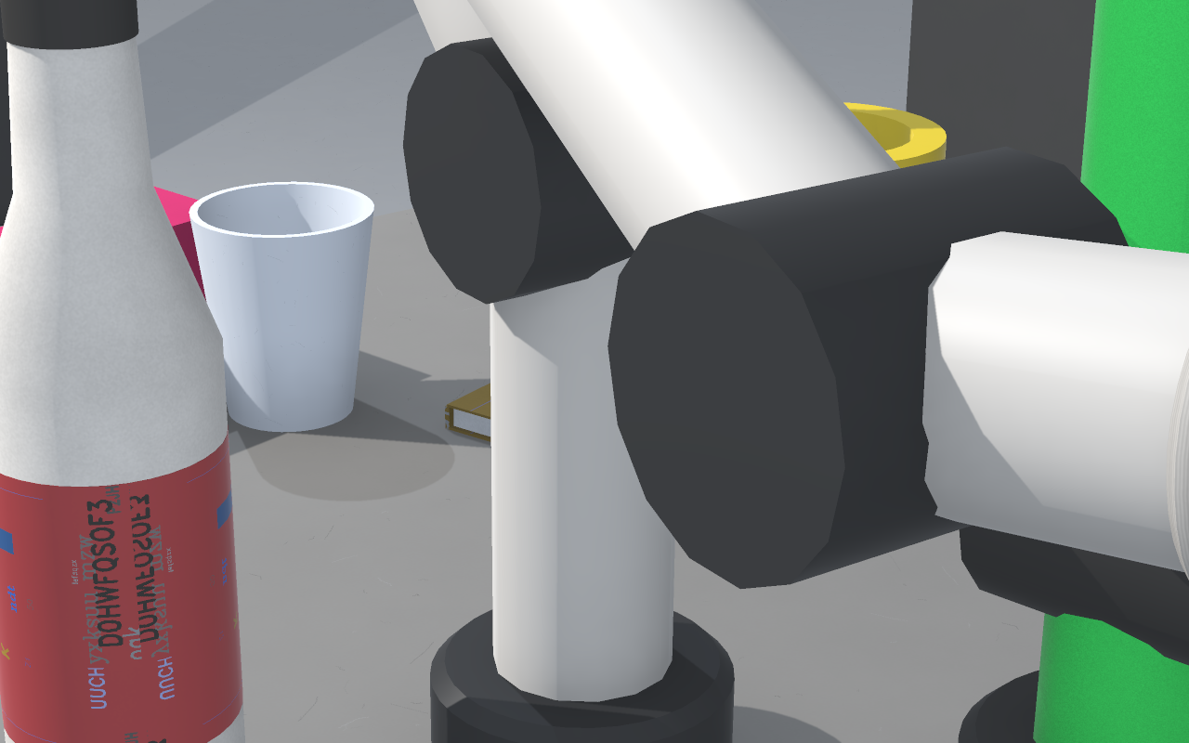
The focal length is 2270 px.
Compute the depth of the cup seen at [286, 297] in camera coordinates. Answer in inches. ~32.2 inches.
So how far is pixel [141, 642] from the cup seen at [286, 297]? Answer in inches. ~11.4 inches.
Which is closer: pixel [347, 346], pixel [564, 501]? Pixel [564, 501].
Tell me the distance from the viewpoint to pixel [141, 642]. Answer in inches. ~21.3 inches.
